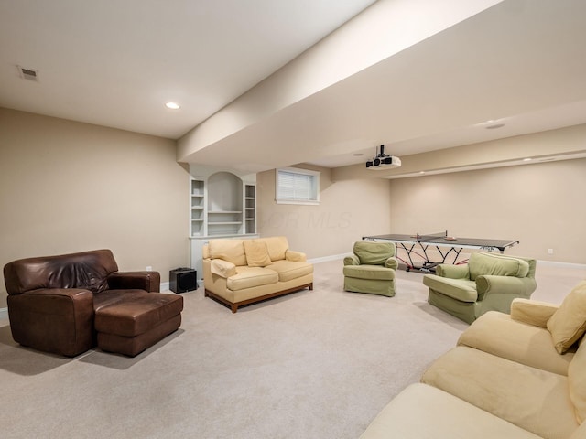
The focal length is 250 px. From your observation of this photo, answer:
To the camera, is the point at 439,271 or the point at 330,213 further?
the point at 330,213

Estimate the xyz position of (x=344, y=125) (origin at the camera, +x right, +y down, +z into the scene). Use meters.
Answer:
(0.56, -1.02, 2.73)

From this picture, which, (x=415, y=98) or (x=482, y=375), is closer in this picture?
(x=482, y=375)

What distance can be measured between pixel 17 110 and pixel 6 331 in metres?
2.69

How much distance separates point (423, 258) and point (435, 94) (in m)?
6.16

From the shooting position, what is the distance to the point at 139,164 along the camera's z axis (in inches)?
161

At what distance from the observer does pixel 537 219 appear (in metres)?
5.97

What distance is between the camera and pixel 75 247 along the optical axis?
358 centimetres

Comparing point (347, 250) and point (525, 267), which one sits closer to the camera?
point (525, 267)

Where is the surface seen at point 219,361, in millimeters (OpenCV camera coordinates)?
(-658, 1270, 2234)

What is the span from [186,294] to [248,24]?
3804mm

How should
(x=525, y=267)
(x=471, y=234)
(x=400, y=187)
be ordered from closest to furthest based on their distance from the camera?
(x=525, y=267)
(x=471, y=234)
(x=400, y=187)

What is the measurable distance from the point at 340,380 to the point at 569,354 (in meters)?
1.44

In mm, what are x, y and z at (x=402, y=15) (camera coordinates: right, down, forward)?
(618, -1156, 1415)

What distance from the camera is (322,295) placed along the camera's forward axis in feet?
13.2

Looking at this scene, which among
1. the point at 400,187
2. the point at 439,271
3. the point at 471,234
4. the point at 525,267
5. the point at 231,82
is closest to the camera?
the point at 231,82

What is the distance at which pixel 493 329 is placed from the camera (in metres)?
1.81

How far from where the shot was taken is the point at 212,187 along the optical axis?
5.06 meters

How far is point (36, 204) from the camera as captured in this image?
3301 millimetres

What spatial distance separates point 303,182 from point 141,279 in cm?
445

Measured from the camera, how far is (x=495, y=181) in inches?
256

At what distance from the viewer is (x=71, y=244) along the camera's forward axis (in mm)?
3551

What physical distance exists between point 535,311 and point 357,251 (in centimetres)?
268
